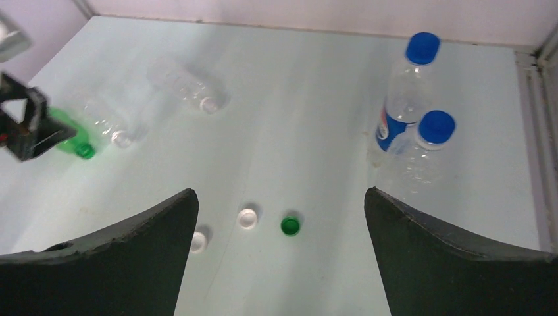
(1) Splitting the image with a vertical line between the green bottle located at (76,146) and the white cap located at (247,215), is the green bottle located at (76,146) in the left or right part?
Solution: left
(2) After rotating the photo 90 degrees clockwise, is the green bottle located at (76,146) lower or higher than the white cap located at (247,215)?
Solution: higher
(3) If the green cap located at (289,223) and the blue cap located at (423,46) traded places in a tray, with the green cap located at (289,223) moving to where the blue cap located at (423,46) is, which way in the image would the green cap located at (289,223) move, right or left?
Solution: right
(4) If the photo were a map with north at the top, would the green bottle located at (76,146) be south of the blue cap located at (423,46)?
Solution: yes
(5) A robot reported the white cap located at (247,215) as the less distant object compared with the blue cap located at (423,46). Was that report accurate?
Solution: no
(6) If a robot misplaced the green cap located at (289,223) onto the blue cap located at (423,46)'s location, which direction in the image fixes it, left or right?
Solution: left
